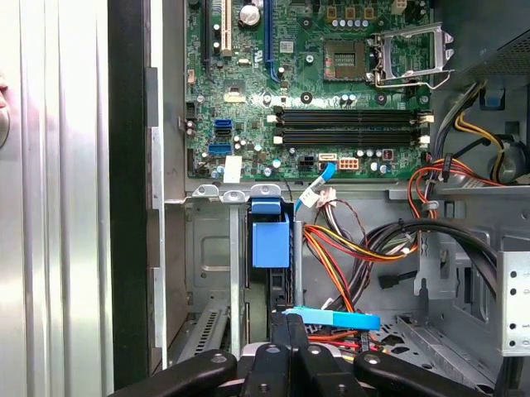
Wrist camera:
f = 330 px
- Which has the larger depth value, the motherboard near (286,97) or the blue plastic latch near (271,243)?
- The motherboard is farther.
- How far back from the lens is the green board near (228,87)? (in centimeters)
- The green board near (228,87) sits about 32.6 centimeters away.
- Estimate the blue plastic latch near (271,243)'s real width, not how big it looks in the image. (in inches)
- roughly 0.8 inches
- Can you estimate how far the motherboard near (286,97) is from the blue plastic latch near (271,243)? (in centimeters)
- approx 19.0 centimeters
